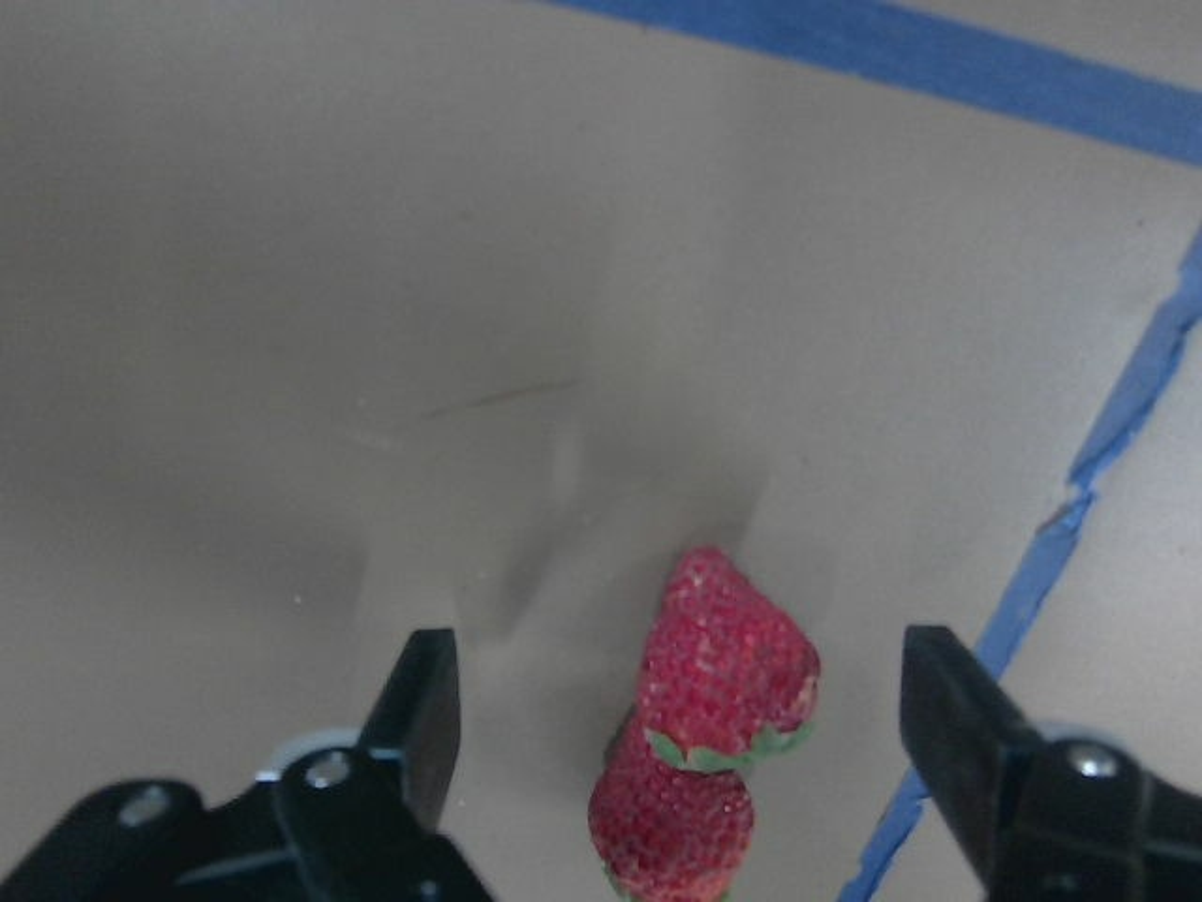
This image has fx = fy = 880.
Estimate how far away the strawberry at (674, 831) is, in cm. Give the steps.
Real size ~ 3.0 cm
Edge pixels: (593, 789), (738, 864)
Size in the image = sqrt((738 - 593)**2 + (864 - 789)**2) = 163 px
Distance from the camera = focal length * real size / size in the image = 880 * 3.0 / 163 = 16.2 cm
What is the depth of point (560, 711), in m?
0.175
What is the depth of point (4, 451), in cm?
13.4
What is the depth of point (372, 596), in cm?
15.6
